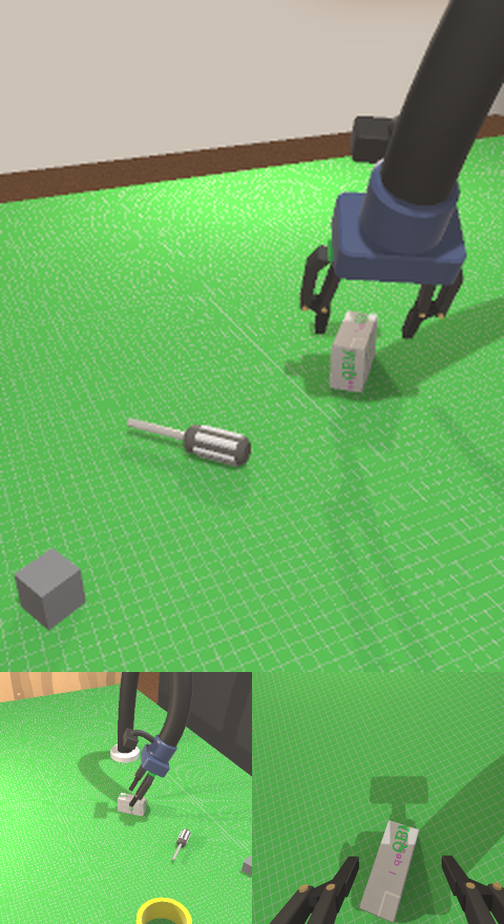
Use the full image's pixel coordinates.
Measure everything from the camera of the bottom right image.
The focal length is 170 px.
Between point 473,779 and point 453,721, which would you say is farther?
point 453,721

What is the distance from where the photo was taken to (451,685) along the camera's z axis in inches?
8.68

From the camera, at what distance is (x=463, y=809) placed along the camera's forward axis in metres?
0.167

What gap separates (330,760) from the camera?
8.75 inches

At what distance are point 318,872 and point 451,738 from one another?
0.213 metres

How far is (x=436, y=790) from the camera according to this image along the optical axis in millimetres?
180

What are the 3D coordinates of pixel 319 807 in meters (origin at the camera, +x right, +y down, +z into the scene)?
(-0.065, 0.010, 0.204)

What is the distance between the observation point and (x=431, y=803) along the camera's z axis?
0.177 m

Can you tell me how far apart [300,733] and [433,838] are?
22.6 cm

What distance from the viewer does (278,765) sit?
23.6cm

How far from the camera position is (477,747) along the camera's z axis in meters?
0.184

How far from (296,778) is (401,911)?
18.9cm

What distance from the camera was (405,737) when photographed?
8.26 inches

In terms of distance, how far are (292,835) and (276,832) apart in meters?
0.020

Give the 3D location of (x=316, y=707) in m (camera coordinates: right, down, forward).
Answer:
(-0.090, -0.137, 0.258)
